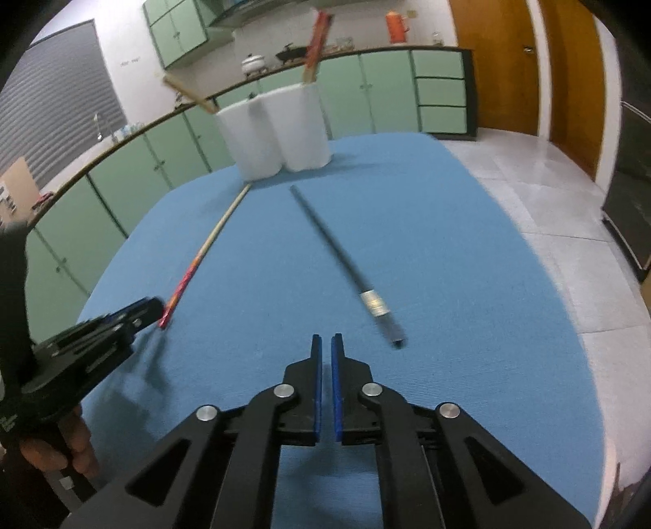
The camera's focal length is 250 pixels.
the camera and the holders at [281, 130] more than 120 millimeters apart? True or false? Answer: true
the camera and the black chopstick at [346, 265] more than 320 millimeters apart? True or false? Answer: false
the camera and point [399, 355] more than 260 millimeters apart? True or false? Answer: false
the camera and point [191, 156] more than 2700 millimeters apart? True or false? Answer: false
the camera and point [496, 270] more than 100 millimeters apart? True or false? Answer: true
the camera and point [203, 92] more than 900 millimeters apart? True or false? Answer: true
